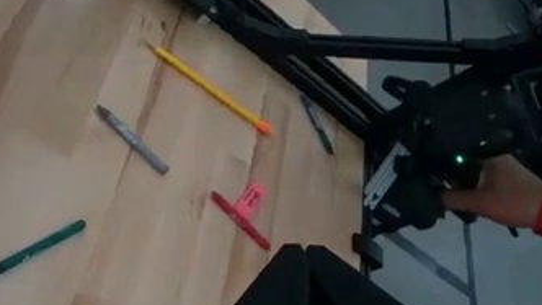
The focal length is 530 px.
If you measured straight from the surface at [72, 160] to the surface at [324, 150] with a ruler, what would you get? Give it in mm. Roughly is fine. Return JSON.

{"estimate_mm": 359}

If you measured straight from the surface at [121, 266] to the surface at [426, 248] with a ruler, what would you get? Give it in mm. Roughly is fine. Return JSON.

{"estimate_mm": 2308}

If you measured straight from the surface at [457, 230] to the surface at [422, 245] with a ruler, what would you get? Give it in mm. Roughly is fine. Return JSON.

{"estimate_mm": 425}

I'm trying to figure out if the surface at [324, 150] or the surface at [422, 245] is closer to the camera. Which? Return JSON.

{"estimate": "surface at [324, 150]"}

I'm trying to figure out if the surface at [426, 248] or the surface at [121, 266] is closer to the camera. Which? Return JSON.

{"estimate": "surface at [121, 266]"}

